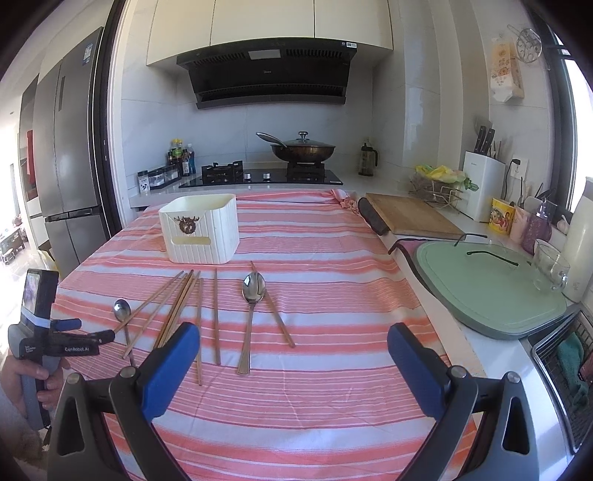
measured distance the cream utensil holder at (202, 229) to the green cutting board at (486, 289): 54.1 centimeters
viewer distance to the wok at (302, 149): 94.1 centimeters
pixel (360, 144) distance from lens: 126.2 centimeters
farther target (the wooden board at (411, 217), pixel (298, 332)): The wooden board at (411, 217)
